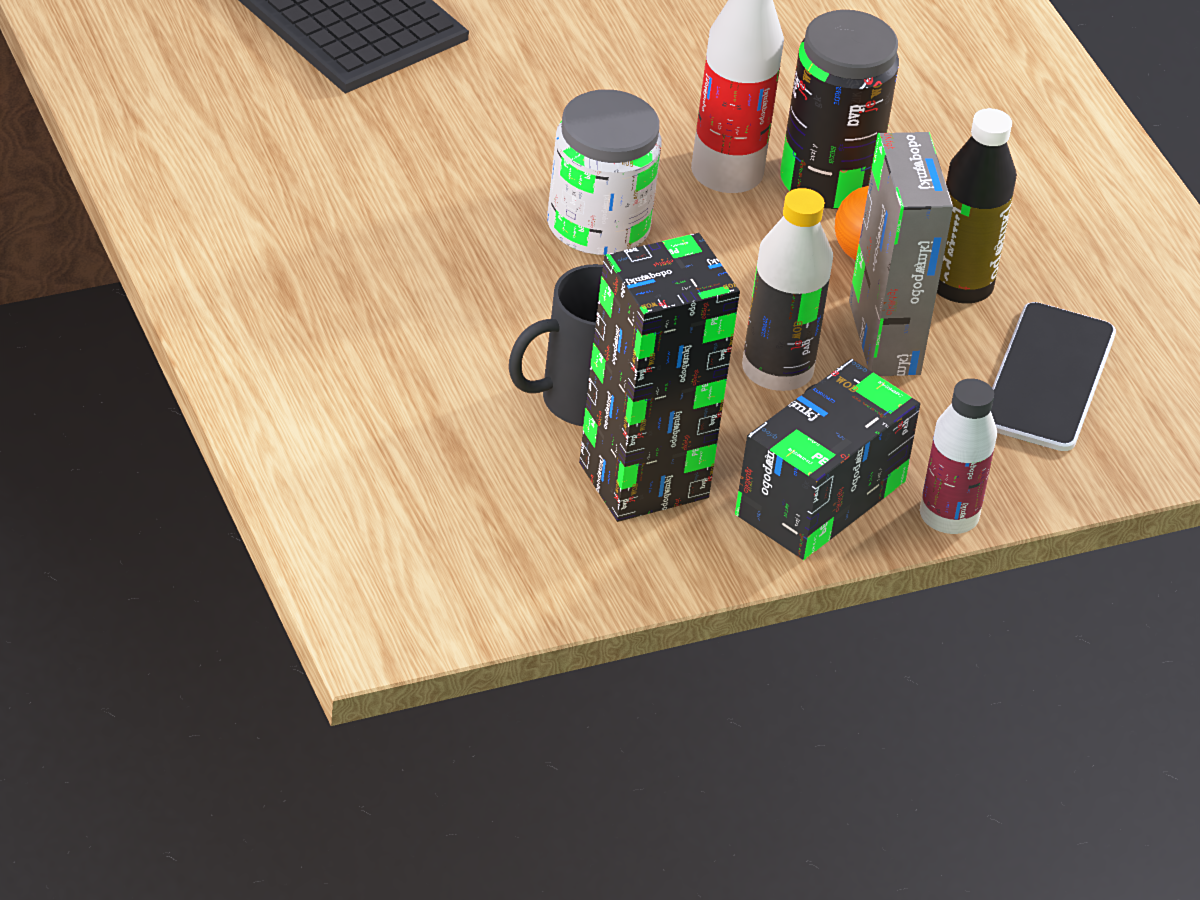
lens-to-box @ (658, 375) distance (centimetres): 320
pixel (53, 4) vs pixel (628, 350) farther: pixel (53, 4)
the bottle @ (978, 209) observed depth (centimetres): 344
